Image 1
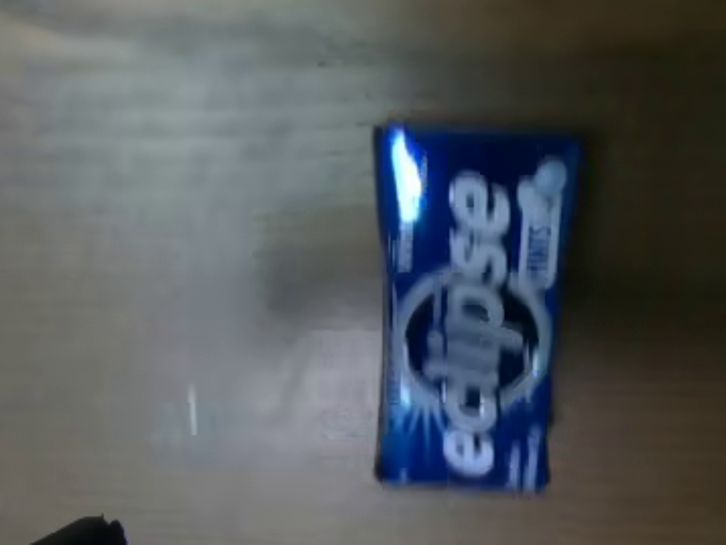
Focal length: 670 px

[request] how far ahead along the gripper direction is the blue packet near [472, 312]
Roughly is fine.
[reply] 4 cm
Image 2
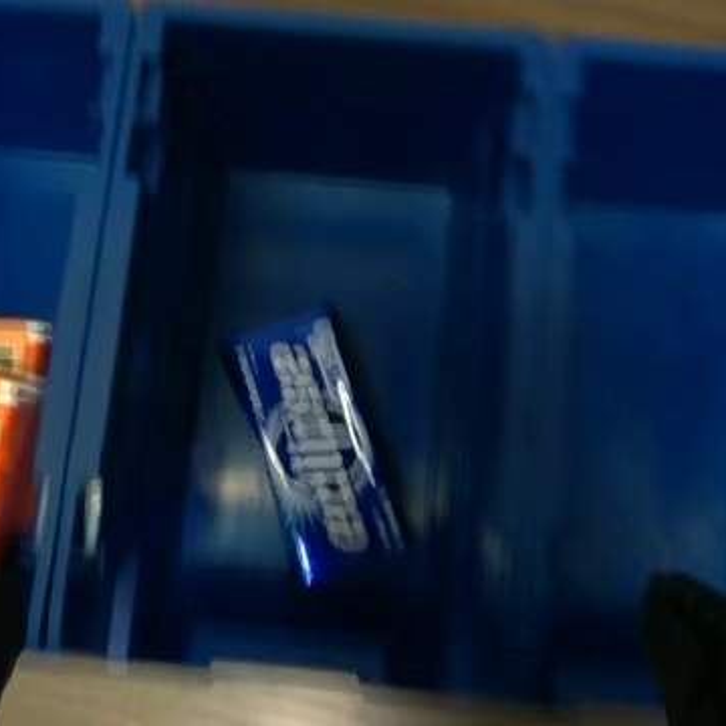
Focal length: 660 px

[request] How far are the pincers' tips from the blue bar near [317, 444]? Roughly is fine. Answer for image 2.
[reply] 10 cm
